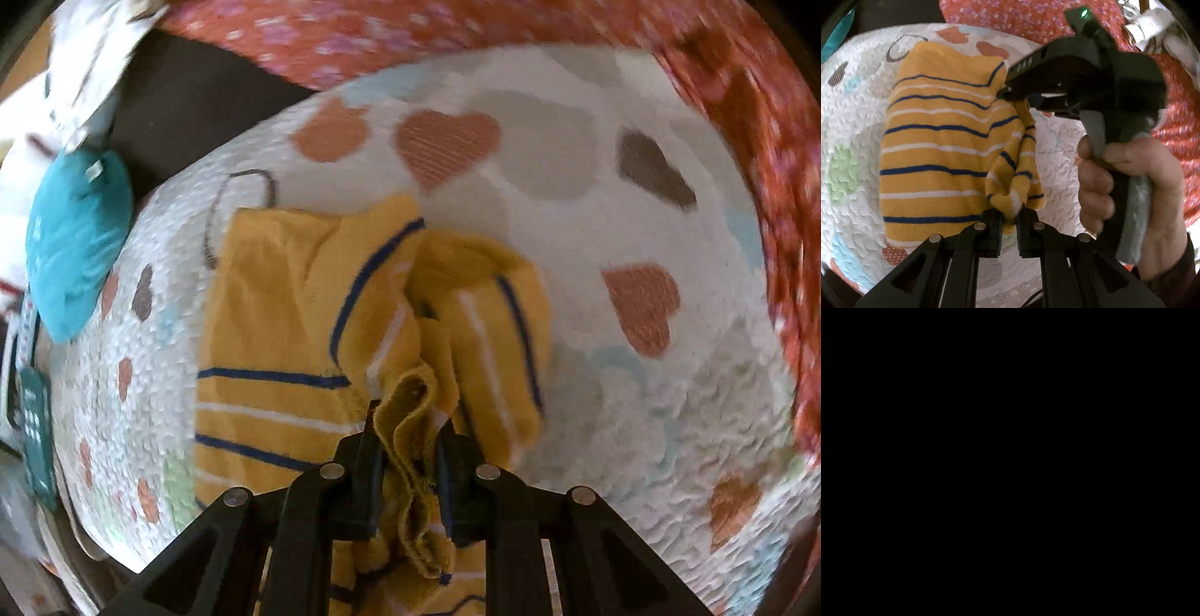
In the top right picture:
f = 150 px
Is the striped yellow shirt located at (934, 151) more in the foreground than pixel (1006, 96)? Yes.
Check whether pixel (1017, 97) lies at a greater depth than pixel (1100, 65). Yes.
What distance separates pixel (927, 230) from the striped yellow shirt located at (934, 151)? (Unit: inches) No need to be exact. 3 inches.
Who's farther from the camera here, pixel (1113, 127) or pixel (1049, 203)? Pixel (1049, 203).
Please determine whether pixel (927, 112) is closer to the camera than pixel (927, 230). No.
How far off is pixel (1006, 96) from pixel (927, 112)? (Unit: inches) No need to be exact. 4 inches.
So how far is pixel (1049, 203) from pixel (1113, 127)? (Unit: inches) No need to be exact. 8 inches.
